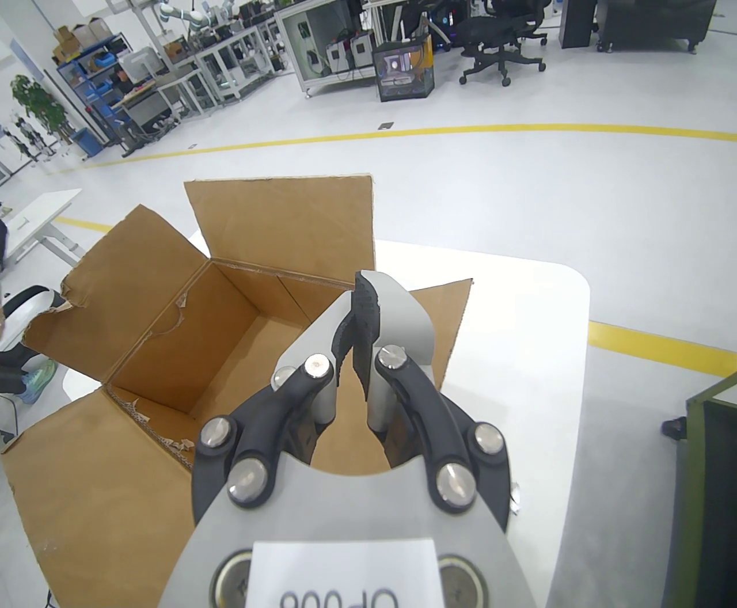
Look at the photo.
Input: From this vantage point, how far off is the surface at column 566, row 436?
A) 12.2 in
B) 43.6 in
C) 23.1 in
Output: A) 12.2 in
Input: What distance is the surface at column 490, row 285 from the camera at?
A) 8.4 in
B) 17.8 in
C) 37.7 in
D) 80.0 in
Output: B) 17.8 in
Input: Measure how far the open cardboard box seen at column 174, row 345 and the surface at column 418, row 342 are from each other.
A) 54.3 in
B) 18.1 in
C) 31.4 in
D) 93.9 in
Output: B) 18.1 in
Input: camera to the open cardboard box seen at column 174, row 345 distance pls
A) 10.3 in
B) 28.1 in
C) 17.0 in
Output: C) 17.0 in
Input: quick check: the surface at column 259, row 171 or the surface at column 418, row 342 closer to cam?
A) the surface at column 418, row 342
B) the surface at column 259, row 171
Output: A) the surface at column 418, row 342
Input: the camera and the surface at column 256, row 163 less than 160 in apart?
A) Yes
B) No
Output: A) Yes
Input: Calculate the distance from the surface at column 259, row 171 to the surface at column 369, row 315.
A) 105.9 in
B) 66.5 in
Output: A) 105.9 in
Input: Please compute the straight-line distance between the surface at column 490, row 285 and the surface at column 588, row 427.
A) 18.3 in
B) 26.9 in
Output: B) 26.9 in
